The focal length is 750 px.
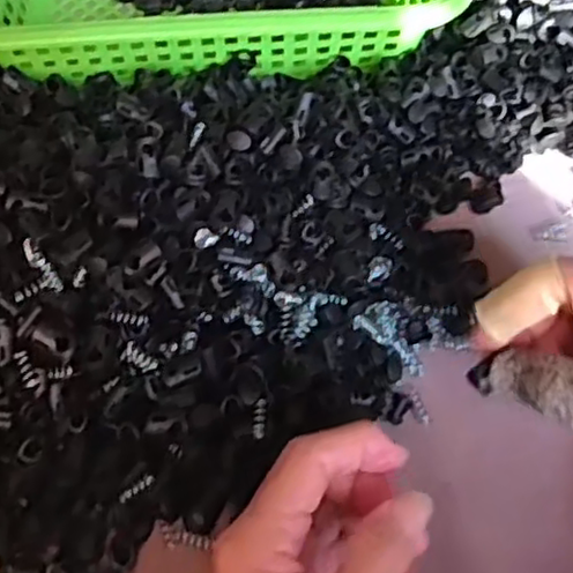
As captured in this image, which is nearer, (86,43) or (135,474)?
(135,474)

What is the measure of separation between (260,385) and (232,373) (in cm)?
1.4

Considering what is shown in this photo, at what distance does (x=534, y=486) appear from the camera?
35.2 cm

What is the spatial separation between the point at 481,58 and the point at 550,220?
101mm

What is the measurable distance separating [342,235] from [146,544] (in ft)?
0.55

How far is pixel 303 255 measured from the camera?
14.69 inches

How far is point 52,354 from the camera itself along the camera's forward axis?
341 millimetres

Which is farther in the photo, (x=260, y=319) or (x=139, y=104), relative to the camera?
(x=139, y=104)

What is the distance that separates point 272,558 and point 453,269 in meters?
0.18

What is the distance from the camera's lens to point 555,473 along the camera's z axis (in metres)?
0.35

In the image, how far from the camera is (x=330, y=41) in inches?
16.23

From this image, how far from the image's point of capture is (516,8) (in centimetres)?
44.9

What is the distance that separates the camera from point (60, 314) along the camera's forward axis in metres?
0.34

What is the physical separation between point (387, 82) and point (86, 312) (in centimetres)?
20.6

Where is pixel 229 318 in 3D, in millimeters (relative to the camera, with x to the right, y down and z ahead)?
(-27, 14, 357)

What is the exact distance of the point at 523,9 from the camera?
1.475 ft

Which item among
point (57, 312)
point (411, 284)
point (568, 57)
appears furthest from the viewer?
point (568, 57)

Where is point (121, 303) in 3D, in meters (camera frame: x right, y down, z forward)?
(-0.077, 0.007, 0.353)

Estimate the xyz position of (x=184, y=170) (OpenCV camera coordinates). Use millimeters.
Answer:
(-50, -57, 363)

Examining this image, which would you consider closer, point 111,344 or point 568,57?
point 111,344

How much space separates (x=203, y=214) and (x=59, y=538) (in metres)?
0.16

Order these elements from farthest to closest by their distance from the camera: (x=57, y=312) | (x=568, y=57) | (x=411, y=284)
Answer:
(x=568, y=57) > (x=411, y=284) > (x=57, y=312)

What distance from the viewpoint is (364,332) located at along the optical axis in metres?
0.38
